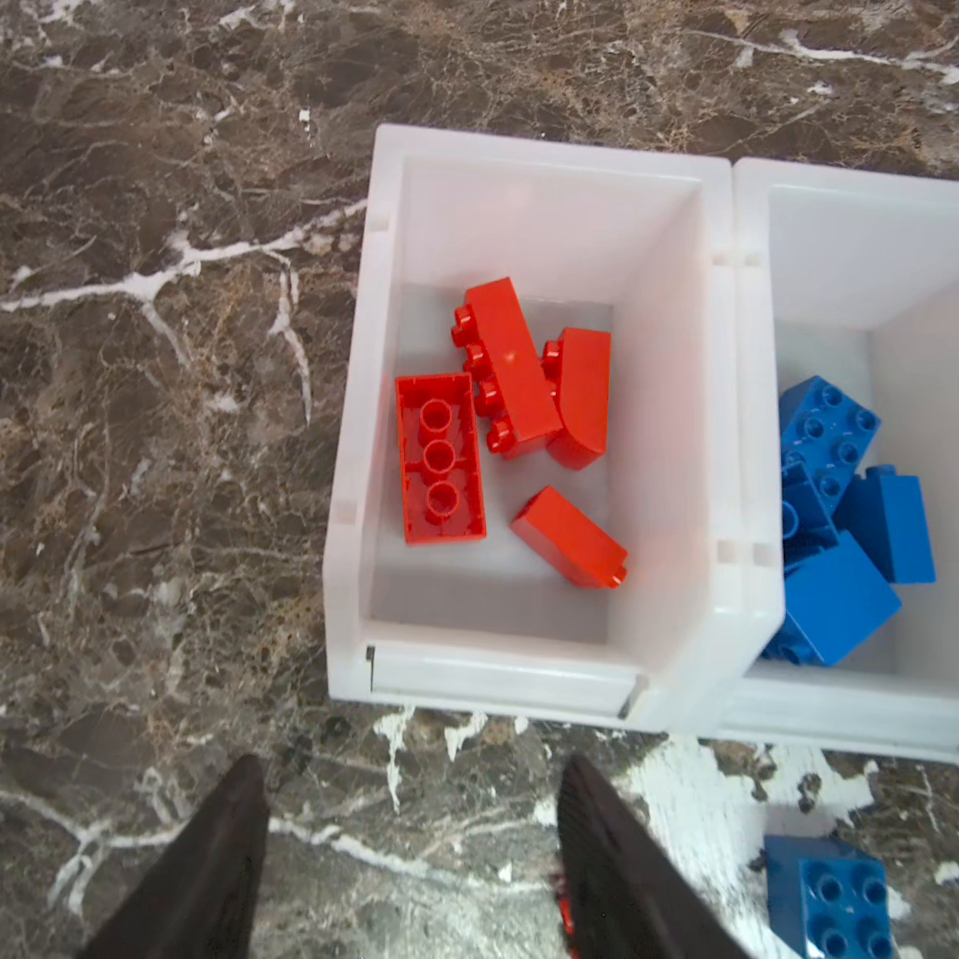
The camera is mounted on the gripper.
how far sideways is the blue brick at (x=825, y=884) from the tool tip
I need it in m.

0.152 m to the right.

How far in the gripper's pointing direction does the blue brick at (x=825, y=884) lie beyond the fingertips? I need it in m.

About 0.049 m.

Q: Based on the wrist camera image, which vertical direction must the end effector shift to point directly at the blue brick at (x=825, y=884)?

Down.

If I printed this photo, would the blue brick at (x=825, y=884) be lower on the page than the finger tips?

Yes.

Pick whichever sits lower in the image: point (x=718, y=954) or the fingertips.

Point (x=718, y=954).

